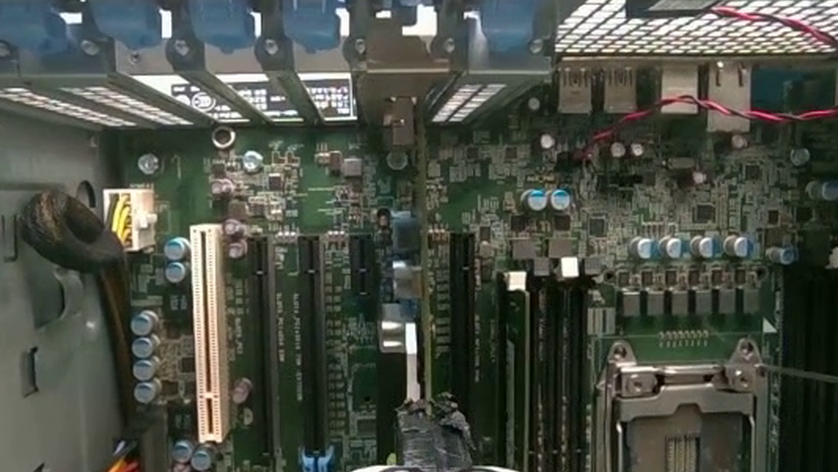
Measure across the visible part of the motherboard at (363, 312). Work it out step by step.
Real span ≈ 27.1 cm
Edge pixels: (135, 316), (781, 306)
Span in pixels = √((781 − 135)² + (316 − 306)²) = 646 px
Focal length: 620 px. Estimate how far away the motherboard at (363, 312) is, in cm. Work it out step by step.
Depth = focal length × real span ÷ span in pixels = 620 × 27.1 ÷ 646 = 26.0 cm
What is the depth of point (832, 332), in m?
0.263
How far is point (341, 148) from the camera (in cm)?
25.2
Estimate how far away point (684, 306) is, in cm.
25.6
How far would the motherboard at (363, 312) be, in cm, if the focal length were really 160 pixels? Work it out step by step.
Depth = focal length × real span ÷ span in pixels = 160 × 27.1 ÷ 646 = 6.7 cm
